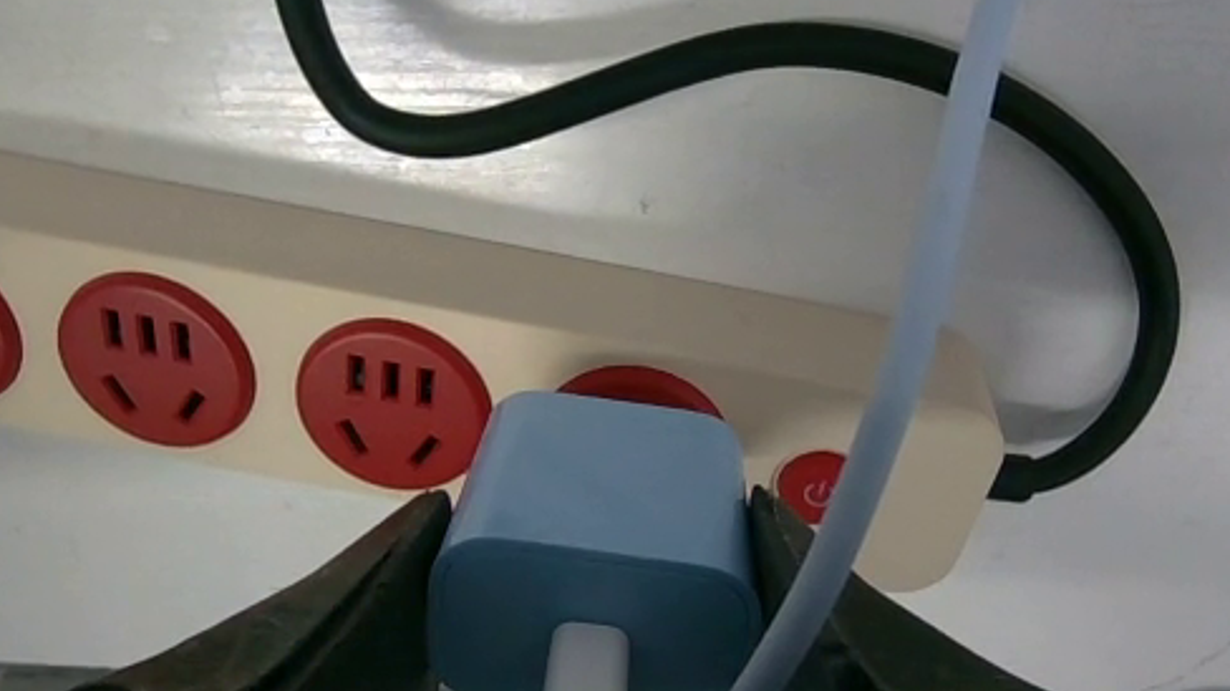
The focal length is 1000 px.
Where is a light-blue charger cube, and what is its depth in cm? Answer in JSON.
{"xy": [603, 505], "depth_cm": 13.1}
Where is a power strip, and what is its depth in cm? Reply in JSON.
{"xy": [296, 291], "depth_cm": 17.5}
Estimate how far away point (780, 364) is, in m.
0.178
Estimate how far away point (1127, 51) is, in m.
0.167
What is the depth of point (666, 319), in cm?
18.3
